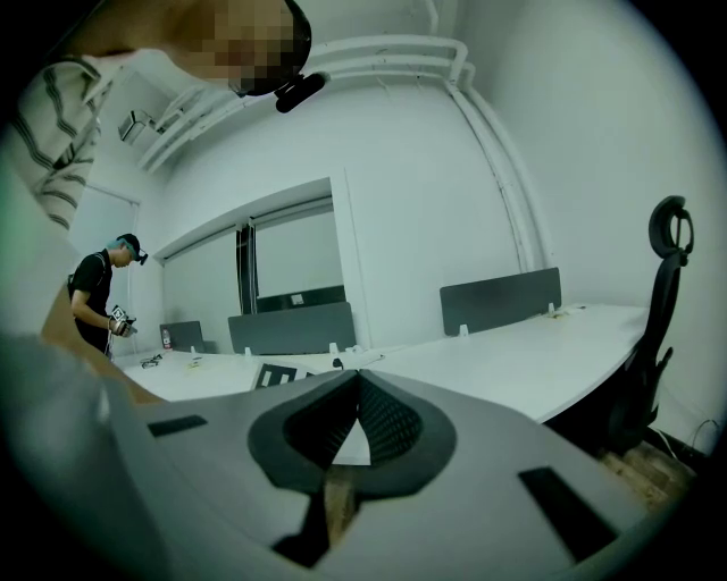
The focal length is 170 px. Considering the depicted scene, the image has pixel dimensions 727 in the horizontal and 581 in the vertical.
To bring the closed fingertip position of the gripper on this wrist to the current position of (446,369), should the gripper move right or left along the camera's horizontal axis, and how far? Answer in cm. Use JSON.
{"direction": "right", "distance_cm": 27.5}

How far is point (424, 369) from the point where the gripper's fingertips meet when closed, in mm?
510

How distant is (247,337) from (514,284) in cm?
146.7

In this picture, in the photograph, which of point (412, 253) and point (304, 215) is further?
point (304, 215)

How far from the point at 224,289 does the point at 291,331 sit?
0.809 metres

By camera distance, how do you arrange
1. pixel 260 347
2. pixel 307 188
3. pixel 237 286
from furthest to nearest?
pixel 237 286 → pixel 307 188 → pixel 260 347

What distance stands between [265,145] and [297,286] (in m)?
1.170

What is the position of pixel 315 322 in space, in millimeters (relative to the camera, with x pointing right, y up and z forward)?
(-229, -168, 828)

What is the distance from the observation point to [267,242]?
1.170 metres

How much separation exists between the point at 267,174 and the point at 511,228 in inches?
64.93

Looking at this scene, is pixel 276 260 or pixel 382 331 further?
pixel 276 260

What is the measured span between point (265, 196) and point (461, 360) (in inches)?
54.44

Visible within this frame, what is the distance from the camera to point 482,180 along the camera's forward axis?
0.859 m

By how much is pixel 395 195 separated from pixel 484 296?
0.711 m

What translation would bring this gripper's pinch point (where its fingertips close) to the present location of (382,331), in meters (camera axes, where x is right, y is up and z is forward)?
(0.113, -0.171, 0.776)

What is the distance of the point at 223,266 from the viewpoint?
116.5cm

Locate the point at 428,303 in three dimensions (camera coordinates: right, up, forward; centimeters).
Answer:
(34.8, -7.7, 86.9)

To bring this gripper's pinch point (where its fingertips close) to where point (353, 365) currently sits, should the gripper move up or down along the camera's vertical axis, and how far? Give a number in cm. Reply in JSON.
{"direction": "down", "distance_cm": 23.4}

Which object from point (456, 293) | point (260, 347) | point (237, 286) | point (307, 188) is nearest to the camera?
point (456, 293)

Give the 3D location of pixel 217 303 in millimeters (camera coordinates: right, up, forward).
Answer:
(-1161, -119, 1160)

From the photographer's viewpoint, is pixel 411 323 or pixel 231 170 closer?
pixel 411 323

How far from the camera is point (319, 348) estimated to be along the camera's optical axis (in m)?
0.827

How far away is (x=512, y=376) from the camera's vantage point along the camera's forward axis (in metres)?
0.342

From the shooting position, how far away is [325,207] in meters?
1.131

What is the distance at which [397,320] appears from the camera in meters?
0.879

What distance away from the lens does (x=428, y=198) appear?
88.9 centimetres

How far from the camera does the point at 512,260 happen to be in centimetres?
83.2
